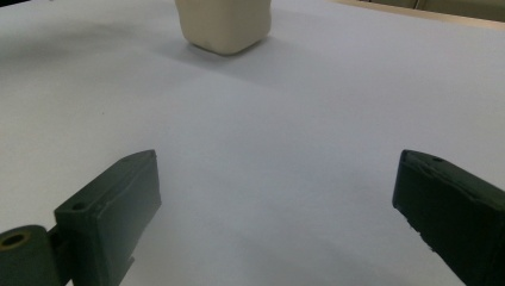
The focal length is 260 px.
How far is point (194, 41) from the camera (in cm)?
27.3
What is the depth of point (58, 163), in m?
0.169
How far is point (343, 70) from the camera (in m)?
0.241
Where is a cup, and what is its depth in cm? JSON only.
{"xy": [225, 24], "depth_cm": 23.8}
